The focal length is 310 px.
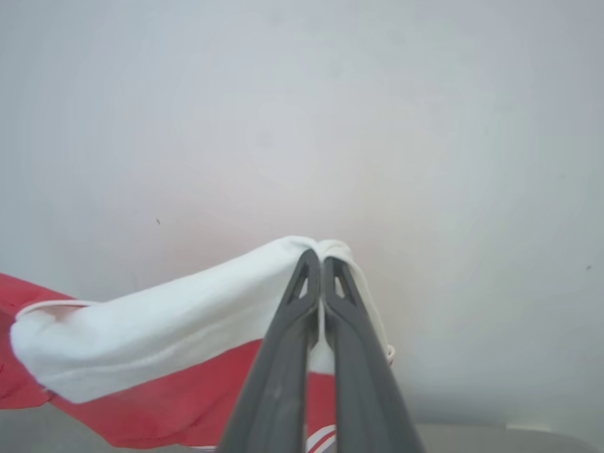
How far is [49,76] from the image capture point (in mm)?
405

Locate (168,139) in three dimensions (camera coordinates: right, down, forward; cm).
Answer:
(-16.1, -10.6, 38.9)

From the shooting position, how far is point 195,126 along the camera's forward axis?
377mm

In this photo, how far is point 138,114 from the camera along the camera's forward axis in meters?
0.384

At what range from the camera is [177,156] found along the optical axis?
1.309 feet

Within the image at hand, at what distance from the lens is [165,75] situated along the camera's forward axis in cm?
36.8

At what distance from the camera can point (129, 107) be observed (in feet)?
1.260

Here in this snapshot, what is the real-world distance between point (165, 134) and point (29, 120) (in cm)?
21.6

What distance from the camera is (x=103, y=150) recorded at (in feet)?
1.395

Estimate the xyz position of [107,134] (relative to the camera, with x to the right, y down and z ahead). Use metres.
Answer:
(-0.244, -0.116, 0.407)

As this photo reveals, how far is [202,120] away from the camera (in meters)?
0.372

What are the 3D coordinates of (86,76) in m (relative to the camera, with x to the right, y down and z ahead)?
(-0.261, -0.182, 0.389)

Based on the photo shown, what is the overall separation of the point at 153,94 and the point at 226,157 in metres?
0.109

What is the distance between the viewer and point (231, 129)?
1.217 ft
